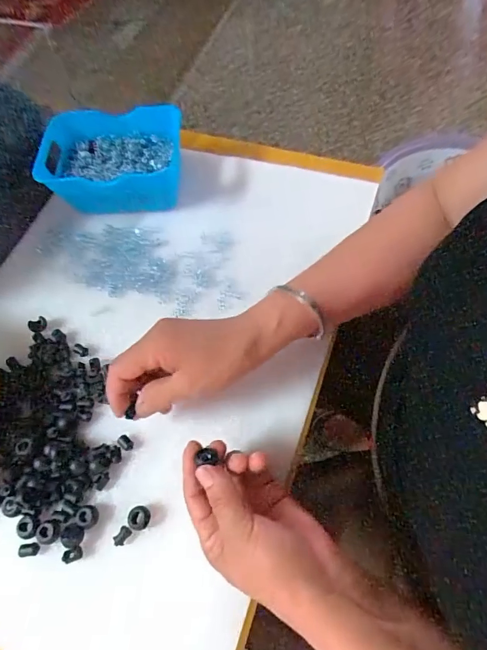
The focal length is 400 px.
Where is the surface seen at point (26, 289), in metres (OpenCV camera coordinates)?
(-0.232, -0.038, 0.432)

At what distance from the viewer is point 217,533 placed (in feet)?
0.935

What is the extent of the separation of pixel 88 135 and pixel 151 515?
412 mm

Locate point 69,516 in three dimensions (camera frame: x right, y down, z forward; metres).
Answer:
(-0.143, 0.157, 0.330)

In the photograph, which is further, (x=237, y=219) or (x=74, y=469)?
(x=237, y=219)

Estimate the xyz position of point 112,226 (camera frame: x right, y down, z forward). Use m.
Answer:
(-0.149, -0.113, 0.459)

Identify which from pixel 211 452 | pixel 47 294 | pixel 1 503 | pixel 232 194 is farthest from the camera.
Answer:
pixel 232 194

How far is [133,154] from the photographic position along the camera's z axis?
46.4cm

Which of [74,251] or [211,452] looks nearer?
[211,452]

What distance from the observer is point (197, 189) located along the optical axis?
0.461 metres

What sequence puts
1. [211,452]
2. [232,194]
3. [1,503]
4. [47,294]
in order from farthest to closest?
[232,194]
[47,294]
[1,503]
[211,452]

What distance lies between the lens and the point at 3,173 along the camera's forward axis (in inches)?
16.50

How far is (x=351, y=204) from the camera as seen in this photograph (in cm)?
45.9

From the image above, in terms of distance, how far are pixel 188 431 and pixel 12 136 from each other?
360 millimetres

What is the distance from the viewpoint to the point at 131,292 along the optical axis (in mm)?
420

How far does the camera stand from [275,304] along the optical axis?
0.319 metres

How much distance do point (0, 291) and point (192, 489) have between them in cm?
30.5

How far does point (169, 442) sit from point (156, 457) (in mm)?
17

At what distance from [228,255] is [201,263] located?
32 millimetres

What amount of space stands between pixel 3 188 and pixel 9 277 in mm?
94

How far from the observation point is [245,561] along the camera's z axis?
264 millimetres

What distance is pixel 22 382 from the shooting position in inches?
15.03

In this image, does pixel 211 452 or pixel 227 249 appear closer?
pixel 211 452
